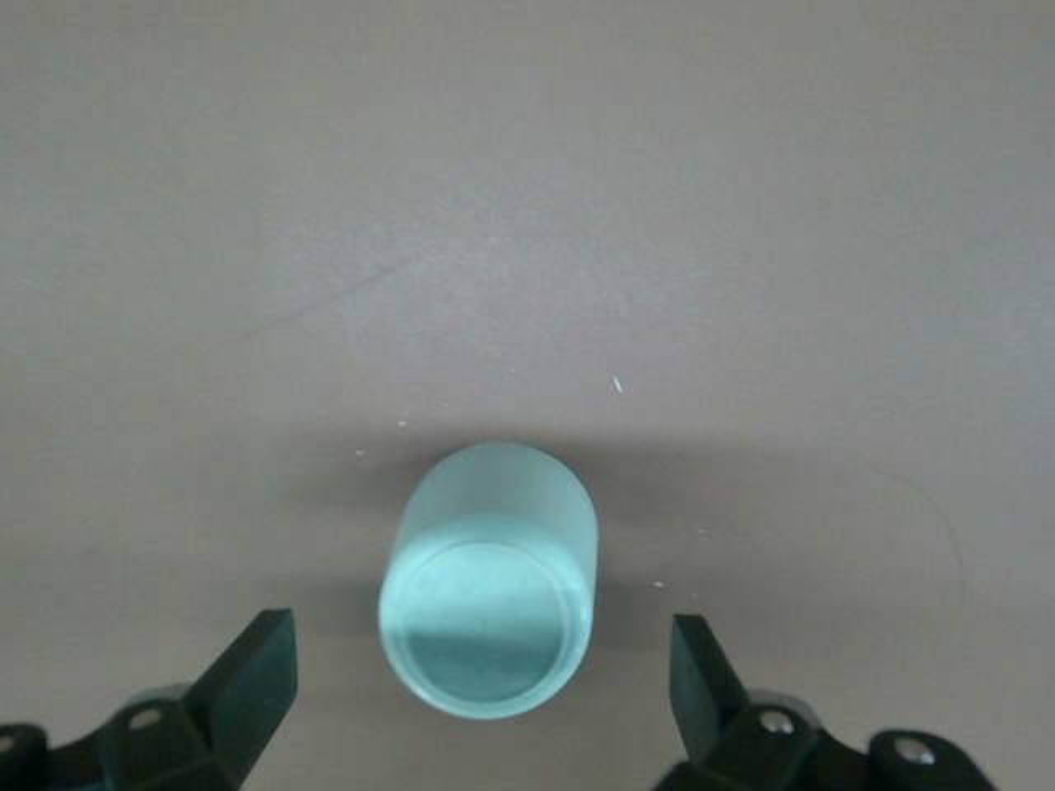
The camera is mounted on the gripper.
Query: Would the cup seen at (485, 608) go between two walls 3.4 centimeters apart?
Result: no
